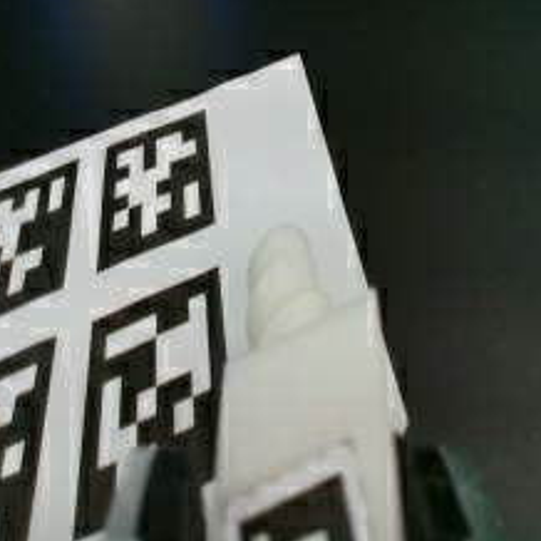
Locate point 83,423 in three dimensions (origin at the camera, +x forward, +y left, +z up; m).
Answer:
(0.128, 0.061, -0.028)

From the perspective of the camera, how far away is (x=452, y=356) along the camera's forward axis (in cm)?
11.8

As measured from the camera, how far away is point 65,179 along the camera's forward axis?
7.19 inches

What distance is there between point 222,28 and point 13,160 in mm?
113

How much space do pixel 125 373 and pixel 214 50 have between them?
0.117 meters

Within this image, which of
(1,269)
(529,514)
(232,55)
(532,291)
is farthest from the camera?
(232,55)

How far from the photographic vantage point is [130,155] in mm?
183

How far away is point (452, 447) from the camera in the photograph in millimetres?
107

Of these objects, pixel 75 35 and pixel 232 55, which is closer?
pixel 232 55

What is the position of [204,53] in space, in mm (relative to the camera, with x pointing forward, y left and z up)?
(210, 35, 66)

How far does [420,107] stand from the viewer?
0.545 ft

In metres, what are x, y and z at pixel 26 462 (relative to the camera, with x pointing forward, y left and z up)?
(0.125, 0.078, -0.034)

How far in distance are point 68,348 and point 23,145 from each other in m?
0.095

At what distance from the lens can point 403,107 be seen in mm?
168

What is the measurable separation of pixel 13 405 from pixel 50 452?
0.071ft

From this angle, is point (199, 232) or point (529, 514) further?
point (199, 232)

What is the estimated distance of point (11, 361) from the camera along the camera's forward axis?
0.143m

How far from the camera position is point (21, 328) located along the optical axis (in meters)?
0.149

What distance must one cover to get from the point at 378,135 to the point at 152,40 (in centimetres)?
13.4

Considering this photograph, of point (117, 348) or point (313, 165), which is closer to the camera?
point (117, 348)

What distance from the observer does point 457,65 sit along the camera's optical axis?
17.4cm

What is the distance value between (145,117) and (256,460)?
147mm

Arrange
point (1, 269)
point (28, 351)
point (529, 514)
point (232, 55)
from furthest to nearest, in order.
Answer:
1. point (232, 55)
2. point (1, 269)
3. point (28, 351)
4. point (529, 514)
